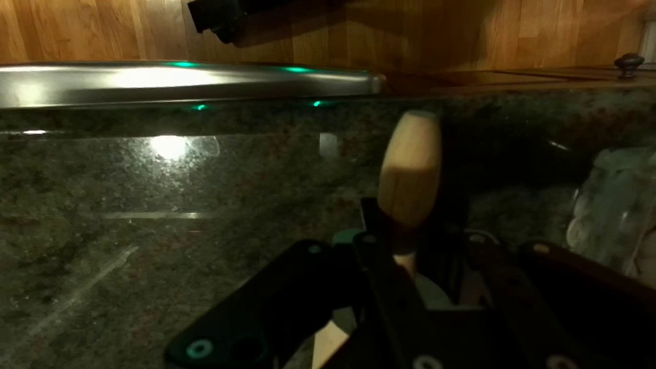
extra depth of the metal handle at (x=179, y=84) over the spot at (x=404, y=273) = 14.3 centimeters
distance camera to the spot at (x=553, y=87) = 19.9 centimeters
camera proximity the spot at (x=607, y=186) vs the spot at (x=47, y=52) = the spot at (x=607, y=186)
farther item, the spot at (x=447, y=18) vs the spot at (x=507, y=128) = the spot at (x=447, y=18)
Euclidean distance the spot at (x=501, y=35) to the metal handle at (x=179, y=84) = 103.3 centimeters
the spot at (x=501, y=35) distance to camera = 103.3 centimeters
